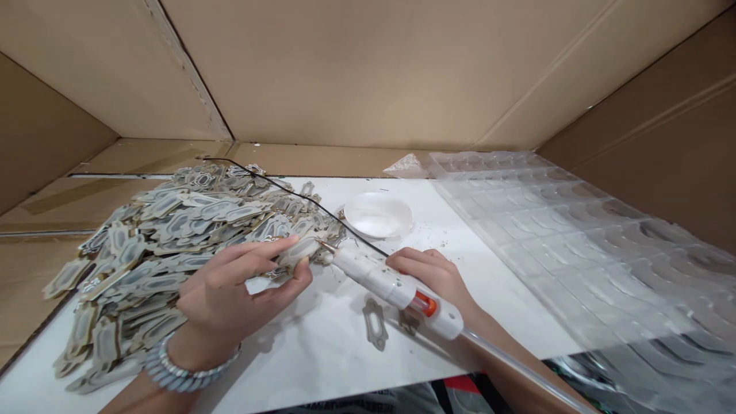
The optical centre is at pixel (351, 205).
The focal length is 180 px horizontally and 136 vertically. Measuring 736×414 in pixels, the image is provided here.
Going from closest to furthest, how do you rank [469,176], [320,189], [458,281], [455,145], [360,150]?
[458,281]
[320,189]
[469,176]
[360,150]
[455,145]

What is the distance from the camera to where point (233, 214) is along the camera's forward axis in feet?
0.725

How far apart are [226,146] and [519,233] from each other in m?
0.694

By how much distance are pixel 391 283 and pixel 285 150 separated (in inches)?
18.94

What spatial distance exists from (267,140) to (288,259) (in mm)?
469

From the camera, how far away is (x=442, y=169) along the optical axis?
425 mm

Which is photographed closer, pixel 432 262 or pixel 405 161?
pixel 432 262

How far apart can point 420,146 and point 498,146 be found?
0.247 meters

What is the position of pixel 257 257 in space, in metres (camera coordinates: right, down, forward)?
(-0.060, 0.044, 0.116)

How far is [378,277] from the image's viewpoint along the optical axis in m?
0.141

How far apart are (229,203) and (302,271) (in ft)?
0.532

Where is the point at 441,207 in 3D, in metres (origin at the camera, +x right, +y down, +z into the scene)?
(0.194, 0.005, 0.389)

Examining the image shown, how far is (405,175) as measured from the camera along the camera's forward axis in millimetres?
448

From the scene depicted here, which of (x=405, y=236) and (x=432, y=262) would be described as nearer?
(x=432, y=262)

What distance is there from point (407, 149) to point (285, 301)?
562 millimetres

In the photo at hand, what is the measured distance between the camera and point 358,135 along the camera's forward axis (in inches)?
19.71

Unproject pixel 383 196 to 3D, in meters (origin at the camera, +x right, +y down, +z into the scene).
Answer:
(0.068, -0.023, 0.382)

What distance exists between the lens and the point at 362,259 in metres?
0.154

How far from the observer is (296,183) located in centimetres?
38.6

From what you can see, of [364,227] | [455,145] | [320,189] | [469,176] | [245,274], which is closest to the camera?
[245,274]

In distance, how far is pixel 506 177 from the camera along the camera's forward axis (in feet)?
1.556

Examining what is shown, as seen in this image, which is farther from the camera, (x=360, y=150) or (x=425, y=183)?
(x=360, y=150)

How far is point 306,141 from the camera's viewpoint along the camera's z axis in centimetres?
49.6
